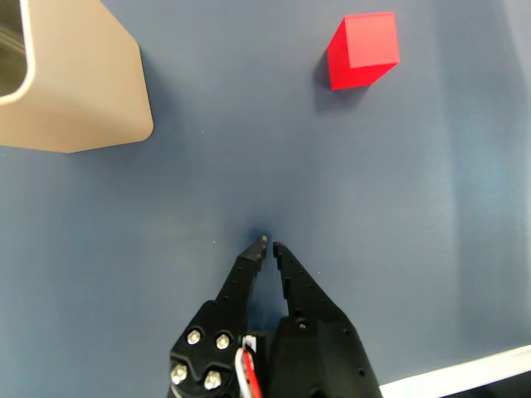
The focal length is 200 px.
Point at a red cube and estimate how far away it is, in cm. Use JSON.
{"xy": [362, 50], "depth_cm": 12.4}
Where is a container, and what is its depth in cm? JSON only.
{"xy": [70, 82], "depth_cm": 9.0}
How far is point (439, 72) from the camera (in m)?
0.16
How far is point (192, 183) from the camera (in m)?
0.16
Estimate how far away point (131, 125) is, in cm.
13.6
